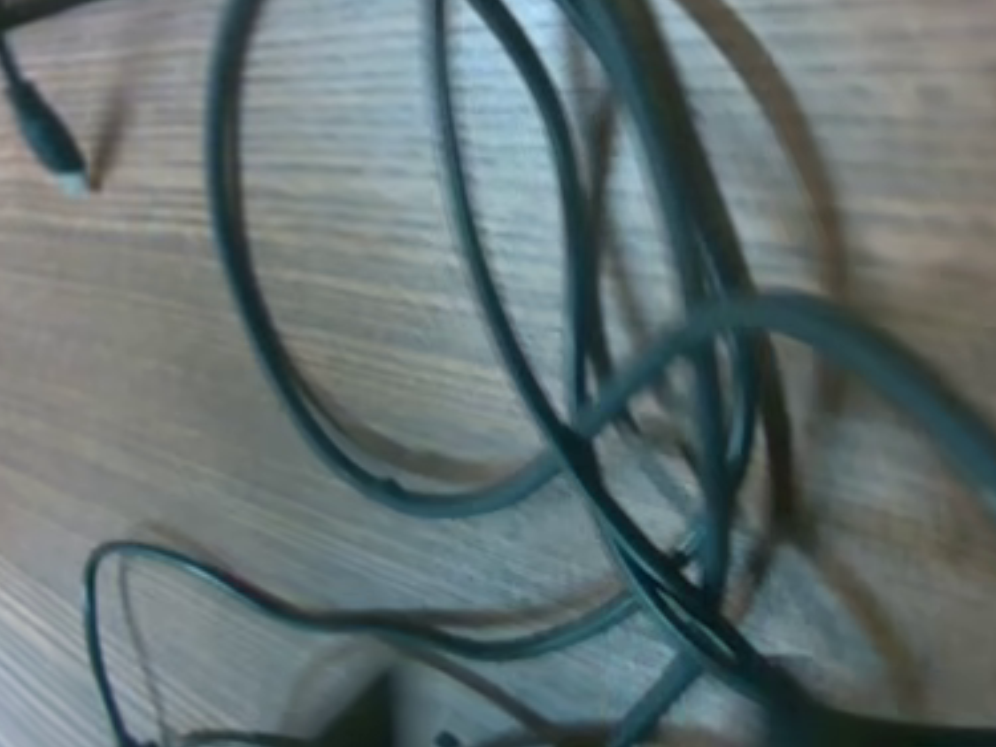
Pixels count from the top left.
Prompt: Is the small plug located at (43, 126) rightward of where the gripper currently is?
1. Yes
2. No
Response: 2

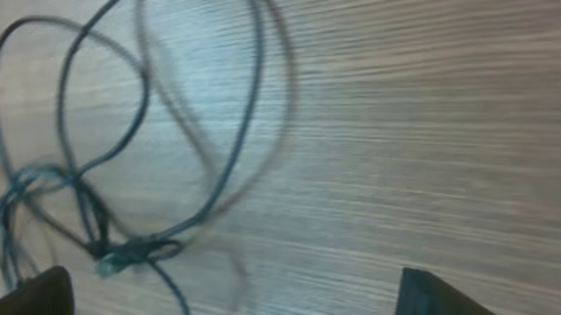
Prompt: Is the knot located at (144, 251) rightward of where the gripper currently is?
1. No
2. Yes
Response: 1

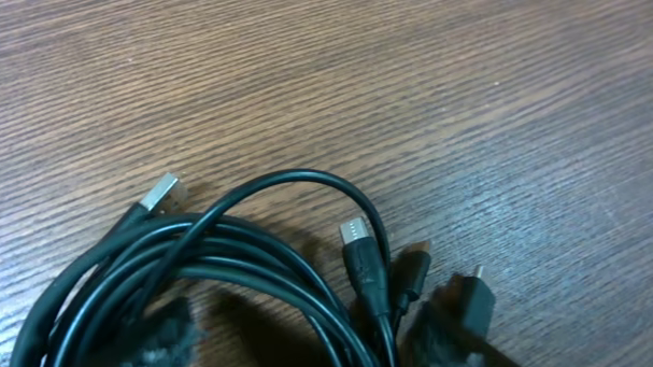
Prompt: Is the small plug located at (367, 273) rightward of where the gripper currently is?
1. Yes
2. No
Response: 1

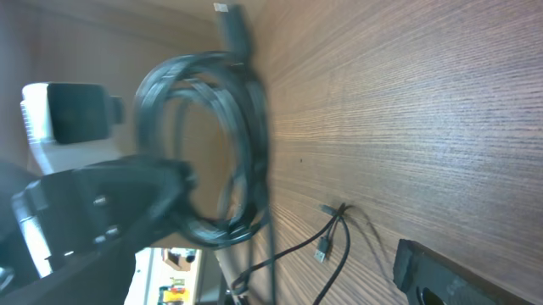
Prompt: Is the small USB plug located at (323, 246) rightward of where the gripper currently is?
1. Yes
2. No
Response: 1

